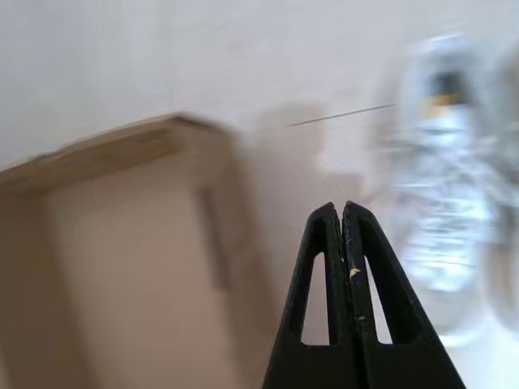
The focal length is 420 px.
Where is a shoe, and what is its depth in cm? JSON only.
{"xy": [440, 224], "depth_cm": 42.1}
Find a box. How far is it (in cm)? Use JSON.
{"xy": [100, 307], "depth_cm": 59.1}
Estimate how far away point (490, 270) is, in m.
0.418
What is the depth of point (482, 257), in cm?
41.8
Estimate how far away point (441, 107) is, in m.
0.409
